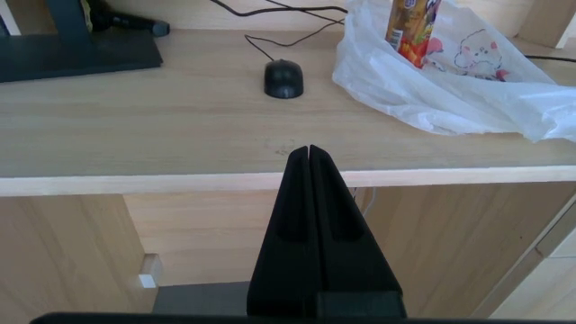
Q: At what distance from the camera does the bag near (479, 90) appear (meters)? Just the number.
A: 0.265
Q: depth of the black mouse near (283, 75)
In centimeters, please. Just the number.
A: 37.4
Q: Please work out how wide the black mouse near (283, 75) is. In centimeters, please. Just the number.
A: 4.9
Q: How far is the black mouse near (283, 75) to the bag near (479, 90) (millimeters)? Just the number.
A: 217
